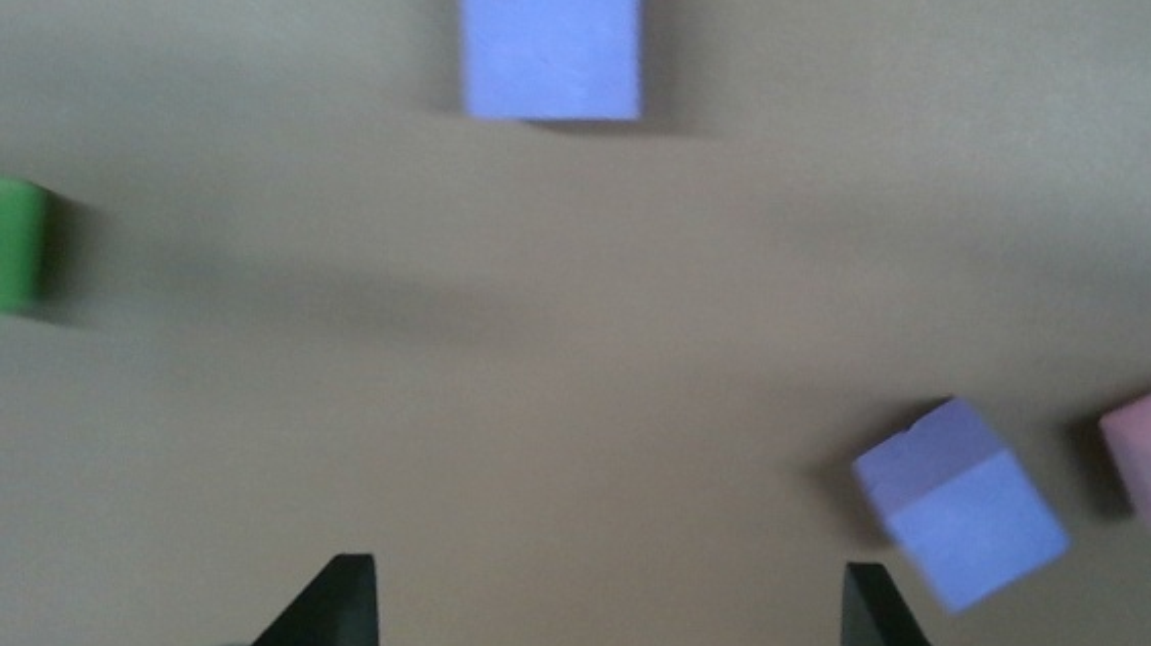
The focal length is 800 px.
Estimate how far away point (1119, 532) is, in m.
0.412
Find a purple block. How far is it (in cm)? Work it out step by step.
Location: (553, 15)
Edge pixels: (463, 33), (638, 33)
Apparent span = 638 - 463 = 175 px
Actual span ≈ 6.5 cm
Distance = focal length × actual span / apparent span = 800 × 6.5 / 175 = 29.7 cm
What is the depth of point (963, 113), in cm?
35.8
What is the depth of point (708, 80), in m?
0.353
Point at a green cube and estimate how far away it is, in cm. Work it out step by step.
Location: (21, 199)
Edge pixels: (23, 180), (23, 307)
Apparent span = 307 - 180 = 127 px
Actual span ≈ 5.9 cm
Distance = focal length × actual span / apparent span = 800 × 5.9 / 127 = 37.2 cm
